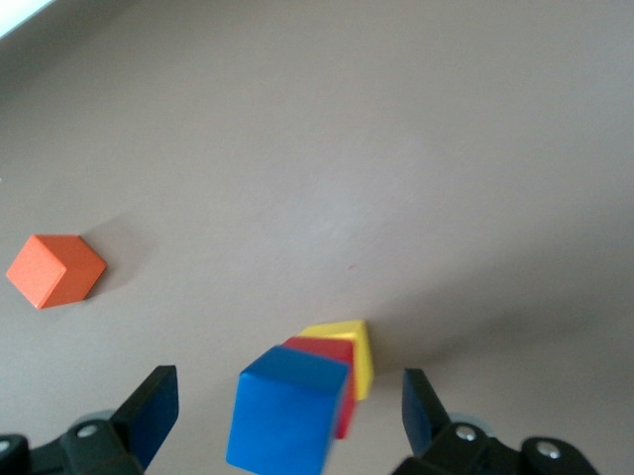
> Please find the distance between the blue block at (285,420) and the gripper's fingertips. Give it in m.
0.018 m
